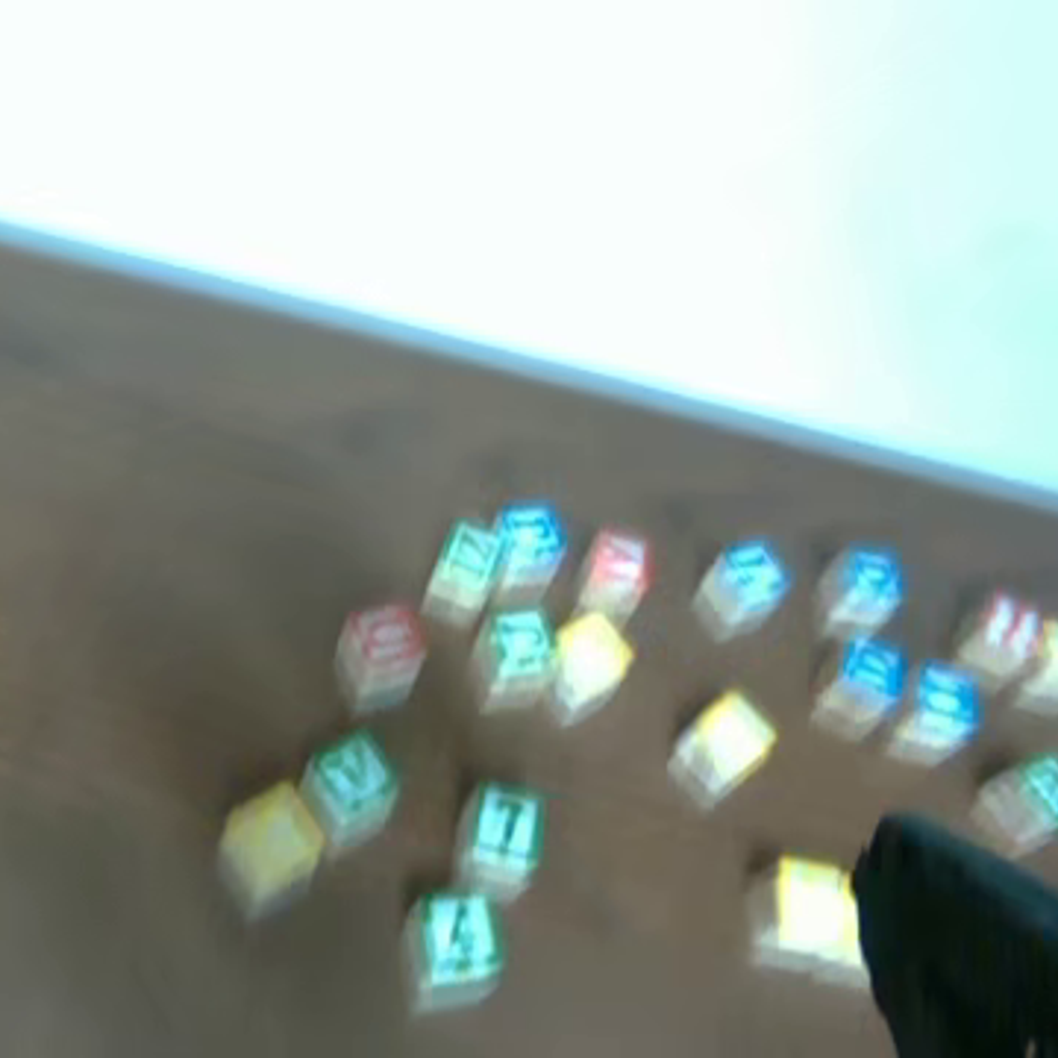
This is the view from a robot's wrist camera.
### What would a ruler say the yellow cube at [721, 750] is, lengthwise?
52 millimetres

### What's the actual width across the blue-edged cube at [747, 583]?
54 millimetres

### What width must the gripper clear to close on the yellow cube at [721, 750]?
34 millimetres

### Estimate how far from the lens the yellow cube at [721, 750] is.
446 millimetres

### How much distance separates the camera from the blue-edged cube at [747, 583]?
511 millimetres

